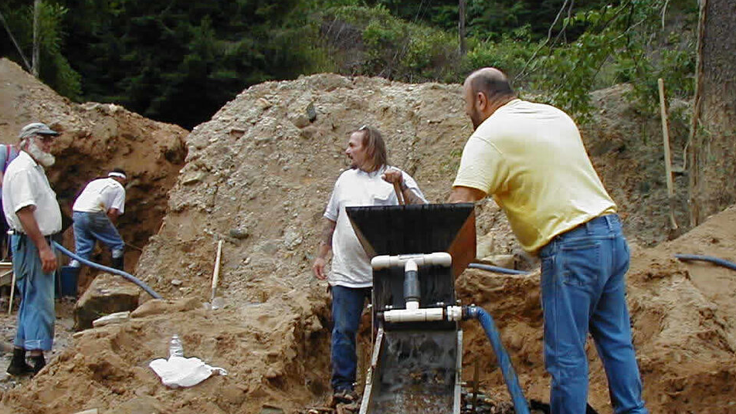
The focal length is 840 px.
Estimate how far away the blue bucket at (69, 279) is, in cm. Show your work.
Edge pixels: (68, 265), (68, 297)
Actual span ~ 37.2 cm
Apparent span = 297 - 265 = 32 px
Depth = focal length * actual span / apparent span = 840 * 37.2 / 32 = 976.5 cm
